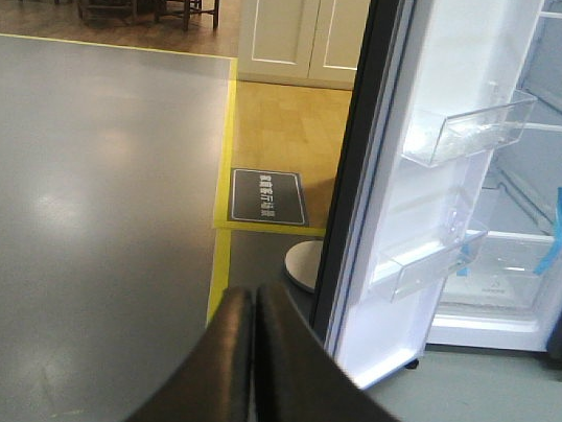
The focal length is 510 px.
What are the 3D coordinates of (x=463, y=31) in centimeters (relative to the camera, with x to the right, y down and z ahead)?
(29.4, -29.1, 84.4)

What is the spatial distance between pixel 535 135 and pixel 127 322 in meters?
1.247

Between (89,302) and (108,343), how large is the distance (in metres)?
0.170

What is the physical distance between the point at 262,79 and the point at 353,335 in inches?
111.36

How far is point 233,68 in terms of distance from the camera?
145.85 inches

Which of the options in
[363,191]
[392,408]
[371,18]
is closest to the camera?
[371,18]

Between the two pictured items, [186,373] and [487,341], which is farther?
[487,341]

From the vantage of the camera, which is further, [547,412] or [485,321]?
[485,321]

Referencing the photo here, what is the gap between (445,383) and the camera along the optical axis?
1364 mm

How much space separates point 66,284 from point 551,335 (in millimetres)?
1336

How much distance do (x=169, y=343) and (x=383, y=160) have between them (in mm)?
811

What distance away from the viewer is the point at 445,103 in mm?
908

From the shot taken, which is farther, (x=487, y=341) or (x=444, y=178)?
(x=487, y=341)

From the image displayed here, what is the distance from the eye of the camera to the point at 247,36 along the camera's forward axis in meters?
3.473

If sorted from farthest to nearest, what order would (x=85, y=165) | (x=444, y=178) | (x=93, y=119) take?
(x=93, y=119)
(x=85, y=165)
(x=444, y=178)

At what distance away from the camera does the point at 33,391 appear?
115.7 centimetres

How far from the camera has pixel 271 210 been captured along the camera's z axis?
2006 mm

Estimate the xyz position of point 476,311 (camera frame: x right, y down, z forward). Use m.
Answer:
(0.528, 0.271, 1.458)

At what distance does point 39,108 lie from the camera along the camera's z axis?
266.3 centimetres

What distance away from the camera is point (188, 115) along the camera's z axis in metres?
2.811

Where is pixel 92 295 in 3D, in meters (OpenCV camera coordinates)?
(-0.534, 0.238, 1.455)

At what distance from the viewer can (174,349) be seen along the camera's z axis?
134.3 centimetres

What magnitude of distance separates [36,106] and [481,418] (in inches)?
97.83
